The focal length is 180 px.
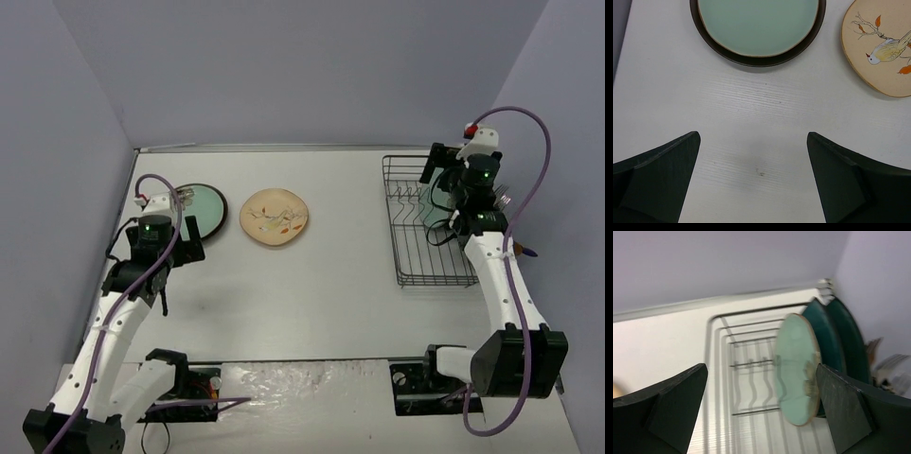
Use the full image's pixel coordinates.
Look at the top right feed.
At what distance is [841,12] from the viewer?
1.074 feet

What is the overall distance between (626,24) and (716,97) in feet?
0.700

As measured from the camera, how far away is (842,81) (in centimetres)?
32.4

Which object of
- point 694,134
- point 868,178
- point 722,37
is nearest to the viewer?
point 868,178

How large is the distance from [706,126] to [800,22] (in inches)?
9.37

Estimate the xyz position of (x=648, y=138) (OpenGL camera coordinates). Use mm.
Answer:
(-196, -42, -315)

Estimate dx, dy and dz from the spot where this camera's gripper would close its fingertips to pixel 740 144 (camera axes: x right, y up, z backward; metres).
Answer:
(-0.030, -0.034, -0.168)

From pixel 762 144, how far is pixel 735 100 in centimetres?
8.9

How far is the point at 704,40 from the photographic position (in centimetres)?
32.1

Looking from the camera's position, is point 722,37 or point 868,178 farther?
point 722,37

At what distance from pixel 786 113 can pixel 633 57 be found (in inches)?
11.31

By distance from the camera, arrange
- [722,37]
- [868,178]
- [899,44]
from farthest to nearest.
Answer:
[899,44], [722,37], [868,178]

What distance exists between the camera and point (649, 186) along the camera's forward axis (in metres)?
0.083

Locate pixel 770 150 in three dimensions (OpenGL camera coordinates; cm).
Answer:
(1.8, -6.3, -31.8)

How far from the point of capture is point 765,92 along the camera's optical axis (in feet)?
1.052

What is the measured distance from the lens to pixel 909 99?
0.325m

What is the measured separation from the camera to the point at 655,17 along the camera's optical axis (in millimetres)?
322

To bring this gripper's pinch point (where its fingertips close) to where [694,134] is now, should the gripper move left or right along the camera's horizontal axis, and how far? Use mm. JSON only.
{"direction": "left", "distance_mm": 45}

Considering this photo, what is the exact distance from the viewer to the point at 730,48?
0.288 metres

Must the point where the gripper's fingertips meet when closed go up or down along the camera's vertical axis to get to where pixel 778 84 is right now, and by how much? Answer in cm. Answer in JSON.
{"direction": "up", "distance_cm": 6.9}

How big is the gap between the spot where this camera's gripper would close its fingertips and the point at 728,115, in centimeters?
17.7

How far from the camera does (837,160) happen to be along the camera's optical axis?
0.304 ft

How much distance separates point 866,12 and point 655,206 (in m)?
0.399

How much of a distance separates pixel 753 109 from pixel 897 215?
271 millimetres

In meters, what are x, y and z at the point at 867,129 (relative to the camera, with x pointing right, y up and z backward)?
(0.192, -0.027, -0.322)

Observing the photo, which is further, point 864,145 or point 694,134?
point 864,145

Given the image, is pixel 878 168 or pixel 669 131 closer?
pixel 878 168
